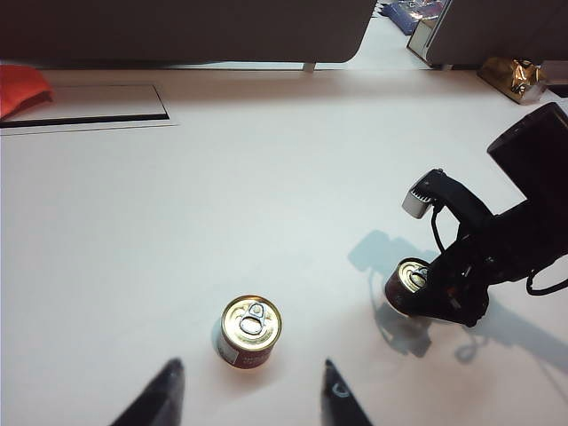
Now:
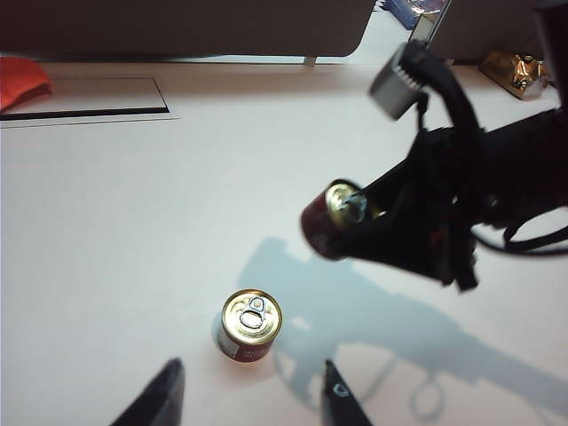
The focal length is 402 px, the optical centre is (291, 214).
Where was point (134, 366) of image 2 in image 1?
[133, 373]
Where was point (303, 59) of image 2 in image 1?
[303, 65]
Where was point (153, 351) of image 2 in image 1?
[153, 357]
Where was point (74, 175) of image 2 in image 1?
[74, 181]
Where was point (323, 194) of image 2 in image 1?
moved
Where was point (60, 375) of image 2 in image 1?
[59, 383]
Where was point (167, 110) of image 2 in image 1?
[167, 117]
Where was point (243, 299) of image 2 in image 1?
[243, 305]
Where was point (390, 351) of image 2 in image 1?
[391, 357]
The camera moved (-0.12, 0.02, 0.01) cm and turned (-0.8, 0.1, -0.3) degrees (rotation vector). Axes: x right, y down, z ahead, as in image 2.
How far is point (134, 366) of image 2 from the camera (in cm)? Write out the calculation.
Match in image 1: (133, 373)
Lens distortion: small
With the camera's turn undone = (133, 373) rotated by (0.8, -0.1, 0.3) degrees = (132, 366)
Parallax in x = 132 - 134 = -2 px, too small to triangulate
Depth ≈ 33.9 cm
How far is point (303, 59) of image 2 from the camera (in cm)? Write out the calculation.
Match in image 1: (303, 65)
Lens distortion: small
With the camera's turn undone = (303, 65) rotated by (0.8, -0.1, 0.3) degrees = (303, 59)
Parallax in x = 303 - 303 = 0 px, too small to triangulate
Depth ≈ 81.3 cm
